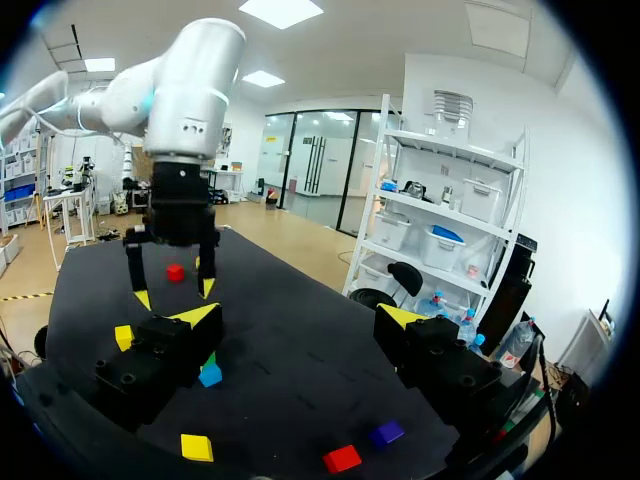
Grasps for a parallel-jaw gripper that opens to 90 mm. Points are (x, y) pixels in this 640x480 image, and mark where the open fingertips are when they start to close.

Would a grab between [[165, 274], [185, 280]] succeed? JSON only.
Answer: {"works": true}

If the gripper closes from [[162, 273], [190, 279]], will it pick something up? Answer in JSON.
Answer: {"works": true}

